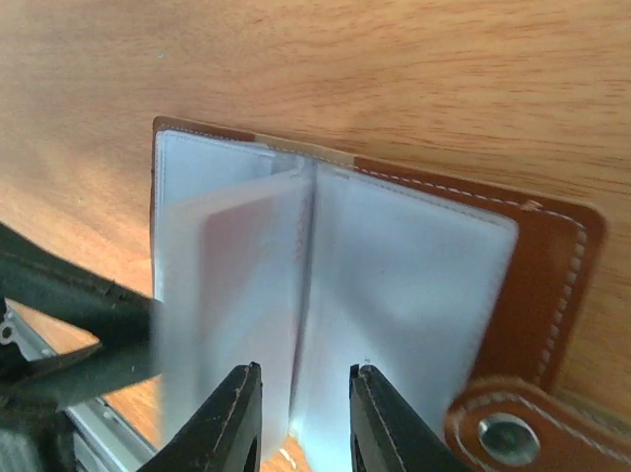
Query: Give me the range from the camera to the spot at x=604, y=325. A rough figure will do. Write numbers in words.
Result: nine centimetres
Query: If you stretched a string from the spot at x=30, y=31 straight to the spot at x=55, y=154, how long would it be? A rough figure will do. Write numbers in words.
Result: seven centimetres
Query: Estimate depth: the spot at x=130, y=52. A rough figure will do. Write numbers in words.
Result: eighteen centimetres
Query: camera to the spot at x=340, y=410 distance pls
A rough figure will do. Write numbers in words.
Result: twelve centimetres
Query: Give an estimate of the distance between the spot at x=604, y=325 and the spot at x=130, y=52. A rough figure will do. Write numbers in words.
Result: twenty centimetres
